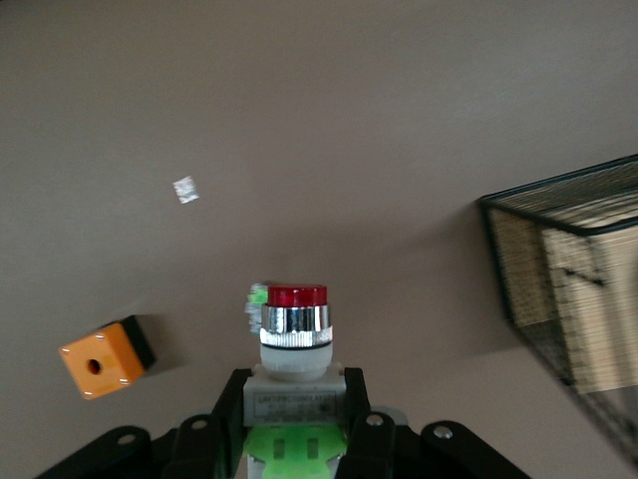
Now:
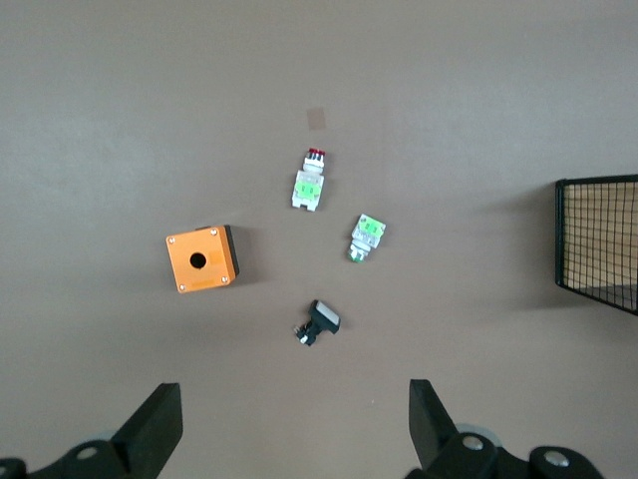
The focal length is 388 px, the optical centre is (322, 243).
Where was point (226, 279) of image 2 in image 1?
[126, 381]
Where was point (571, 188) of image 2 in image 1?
[493, 212]
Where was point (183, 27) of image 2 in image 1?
[36, 128]
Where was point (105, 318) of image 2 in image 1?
[51, 420]
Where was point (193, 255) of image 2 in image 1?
[89, 363]
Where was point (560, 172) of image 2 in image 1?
[479, 187]
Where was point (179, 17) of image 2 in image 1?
[30, 119]
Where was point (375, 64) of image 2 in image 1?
[230, 116]
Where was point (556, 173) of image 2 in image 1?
[475, 189]
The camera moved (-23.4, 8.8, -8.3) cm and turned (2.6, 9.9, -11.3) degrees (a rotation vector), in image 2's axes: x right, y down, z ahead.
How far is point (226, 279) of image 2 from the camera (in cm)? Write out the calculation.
Match in image 1: (126, 381)
Lens distortion: small
Without the rotation = (126, 381) rotated by (-2.6, -9.9, 11.3) degrees = (-1, 365)
Disparity in x = -1 - 226 = -227 px
Pixels from centre = -1 - 322 = -323 px
Depth = (focal length * move right - pixels from centre * move ahead) / disparity = (388 * (-23.4) - (-323) * (-8.3)) / (-227) = (-9079.2 - 2680.9) / (-227) = -11760.1 / (-227) = 51.8 cm
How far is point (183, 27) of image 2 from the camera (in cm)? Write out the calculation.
Match in image 1: (36, 128)
Lens distortion: small
Without the rotation = (36, 128) rotated by (-2.6, -9.9, 11.3) degrees = (-44, 63)
Disparity in x = -44 - 183 = -227 px
Pixels from centre = -44 - 322 = -366 px
Depth = (focal length * move right - pixels from centre * move ahead) / disparity = (388 * (-23.4) - (-366) * (-8.3)) / (-227) = (-9079.2 - 3037.8) / (-227) = -12117 / (-227) = 53.4 cm
